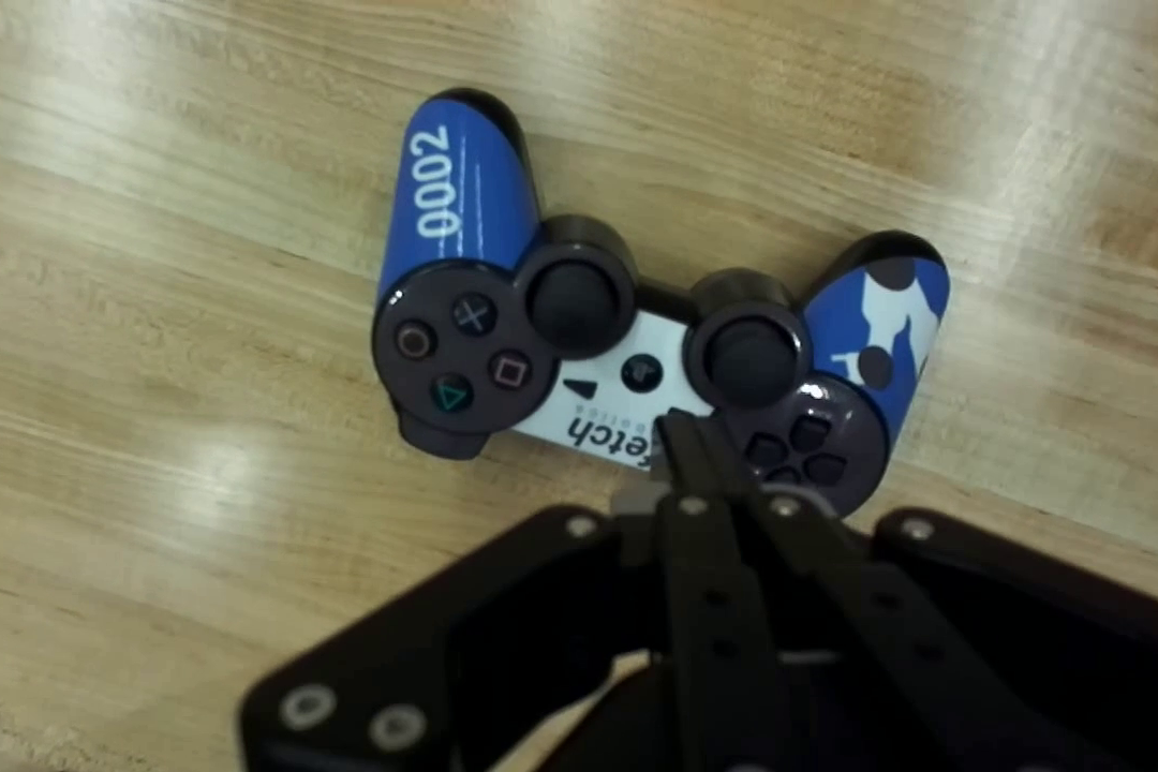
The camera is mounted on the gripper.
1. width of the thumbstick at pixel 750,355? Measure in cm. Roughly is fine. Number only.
2
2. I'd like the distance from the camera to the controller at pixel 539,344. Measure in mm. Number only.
197
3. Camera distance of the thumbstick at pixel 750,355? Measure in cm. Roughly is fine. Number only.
19
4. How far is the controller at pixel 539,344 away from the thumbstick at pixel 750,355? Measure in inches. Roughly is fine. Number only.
2
